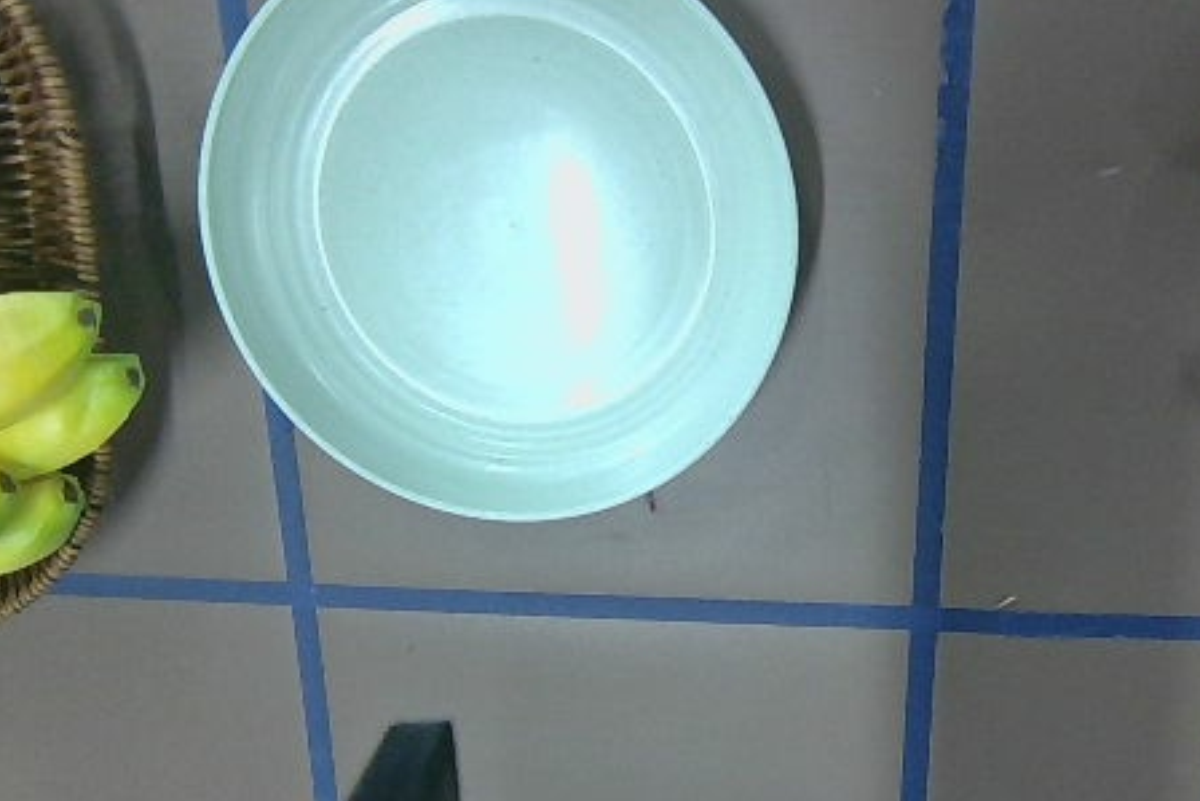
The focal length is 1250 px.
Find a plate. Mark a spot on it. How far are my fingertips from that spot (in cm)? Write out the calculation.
Where the fingertips would meet: pixel (832, 743), depth ~ 15.9 cm
Plate: pixel (496, 199), depth ~ 41.8 cm
Forward = object depth - fingertip depth = 41.8 - 15.9 = 25.9 cm
Right of the fingertips ~ -9.3 cm
Down from the fingertips ~ -11.9 cm
Total distance = sqrt(forward**2 + right**2 + down**2) = sqrt(25.9**2 + (-9.3)**2 + (-11.9)**2) = 30.0 cm
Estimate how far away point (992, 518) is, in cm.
44.5
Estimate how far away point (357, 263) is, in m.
0.43
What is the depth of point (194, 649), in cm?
49.4
